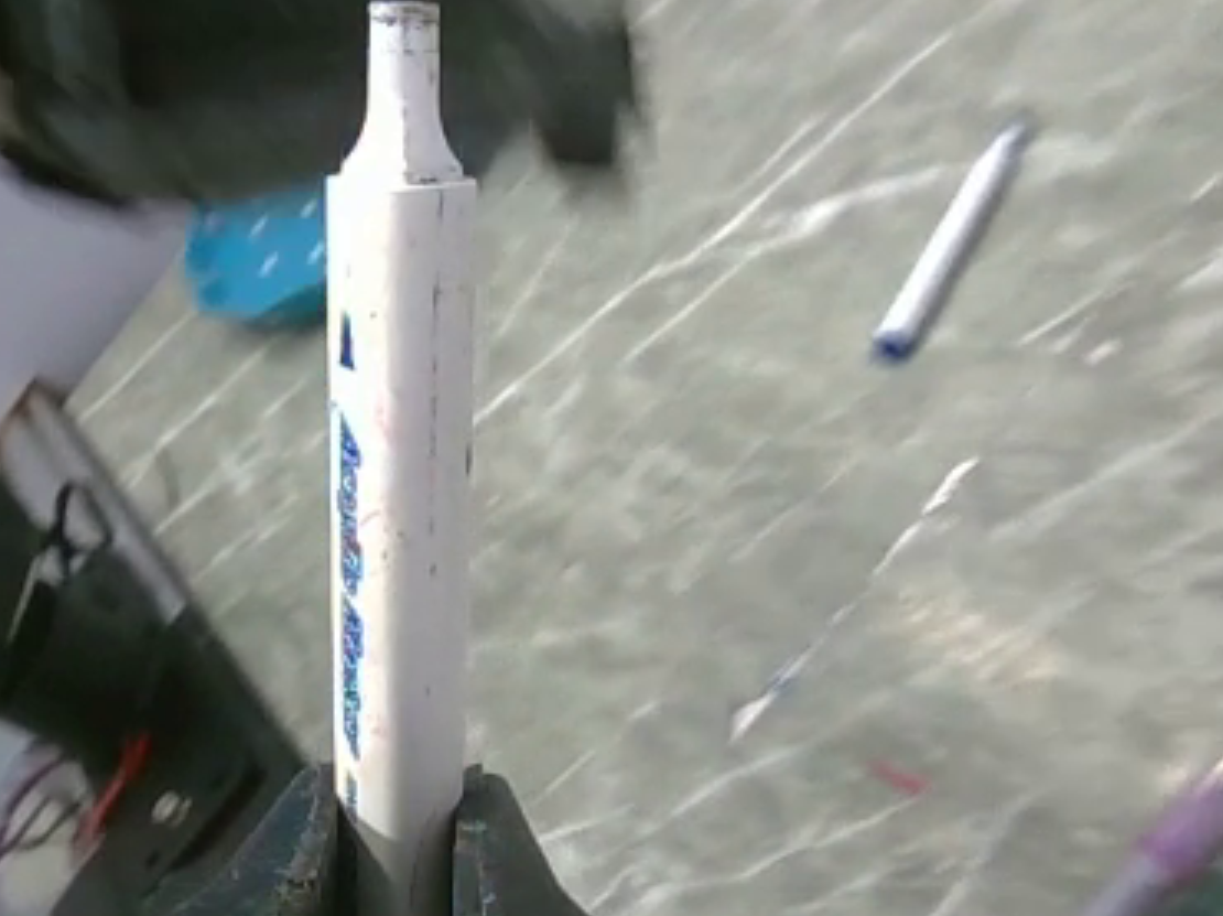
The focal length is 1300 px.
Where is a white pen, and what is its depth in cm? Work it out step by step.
Position in the image: (904, 325)
Opposite edges: (886, 358), (1024, 121)
Size in pixels = √((1024 - 886)² + (358 - 121)²) = 274 px
Actual size ≈ 8.8 cm
Depth = focal length · actual size / size in pixels = 1300 · 8.8 / 274 = 41.8 cm
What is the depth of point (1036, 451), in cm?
35.1
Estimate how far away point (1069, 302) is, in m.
0.364
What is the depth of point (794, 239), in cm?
44.2
